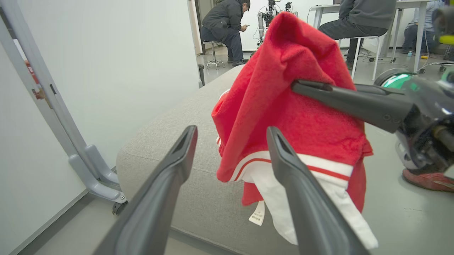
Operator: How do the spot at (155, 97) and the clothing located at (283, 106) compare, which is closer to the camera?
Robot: the clothing located at (283, 106)
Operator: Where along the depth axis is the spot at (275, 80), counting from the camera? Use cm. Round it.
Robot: 13 centimetres
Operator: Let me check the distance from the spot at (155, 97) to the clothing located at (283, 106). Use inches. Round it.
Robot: 40 inches
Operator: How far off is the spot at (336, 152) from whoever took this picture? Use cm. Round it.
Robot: 13 centimetres
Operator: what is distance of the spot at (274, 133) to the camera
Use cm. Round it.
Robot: 10 centimetres
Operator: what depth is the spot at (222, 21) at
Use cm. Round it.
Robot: 259 centimetres
